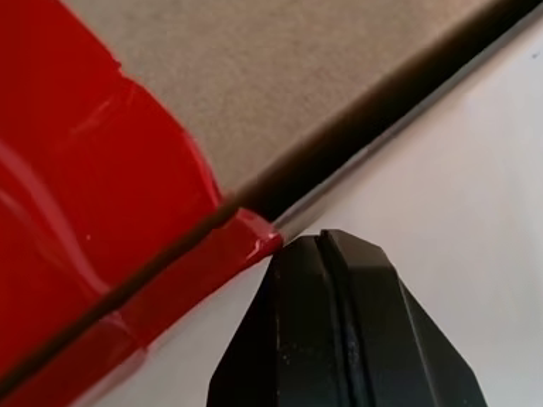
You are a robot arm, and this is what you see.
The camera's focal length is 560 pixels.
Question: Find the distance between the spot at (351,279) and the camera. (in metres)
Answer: 0.074 m

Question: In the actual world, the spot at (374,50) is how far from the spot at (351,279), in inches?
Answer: 1.4 in

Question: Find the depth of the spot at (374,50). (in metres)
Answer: 0.085 m

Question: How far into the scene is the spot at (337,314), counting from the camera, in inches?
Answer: 2.8 in

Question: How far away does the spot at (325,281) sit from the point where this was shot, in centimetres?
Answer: 7.6 cm

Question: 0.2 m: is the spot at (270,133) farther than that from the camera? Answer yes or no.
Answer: no

